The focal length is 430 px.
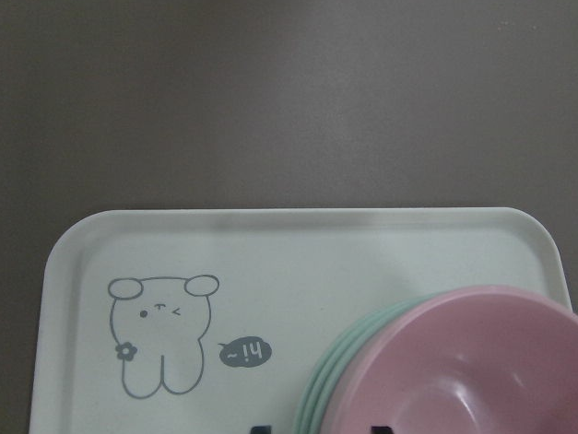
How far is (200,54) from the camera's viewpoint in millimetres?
289

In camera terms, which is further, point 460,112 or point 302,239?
point 460,112

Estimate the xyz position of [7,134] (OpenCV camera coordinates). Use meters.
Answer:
(-0.165, -0.049, 0.253)

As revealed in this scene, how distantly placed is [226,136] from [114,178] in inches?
2.84

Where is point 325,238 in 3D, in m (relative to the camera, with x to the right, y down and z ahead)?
(0.023, 0.013, 0.265)

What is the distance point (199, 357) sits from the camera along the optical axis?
0.765 ft

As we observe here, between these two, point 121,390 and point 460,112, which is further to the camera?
point 460,112

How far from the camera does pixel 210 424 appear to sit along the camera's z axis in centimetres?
22.5

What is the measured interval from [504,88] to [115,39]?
0.923 feet

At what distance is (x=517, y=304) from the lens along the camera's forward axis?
0.627ft

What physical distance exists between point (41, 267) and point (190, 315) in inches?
3.33

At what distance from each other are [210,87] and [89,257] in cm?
13.1

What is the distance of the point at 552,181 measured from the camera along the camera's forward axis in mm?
308

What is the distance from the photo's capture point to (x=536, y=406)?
0.693 ft

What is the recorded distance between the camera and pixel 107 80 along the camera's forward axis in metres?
0.273

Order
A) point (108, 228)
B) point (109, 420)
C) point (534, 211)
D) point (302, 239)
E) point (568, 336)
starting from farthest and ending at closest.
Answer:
point (534, 211)
point (302, 239)
point (108, 228)
point (109, 420)
point (568, 336)

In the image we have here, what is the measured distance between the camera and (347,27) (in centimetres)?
31.6

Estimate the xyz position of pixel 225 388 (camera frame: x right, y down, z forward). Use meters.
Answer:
(-0.034, 0.092, 0.231)

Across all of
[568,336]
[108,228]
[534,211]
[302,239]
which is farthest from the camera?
[534,211]

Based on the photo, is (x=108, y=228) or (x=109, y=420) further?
(x=108, y=228)

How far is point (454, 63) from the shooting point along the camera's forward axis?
1.062ft

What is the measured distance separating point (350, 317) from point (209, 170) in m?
0.124
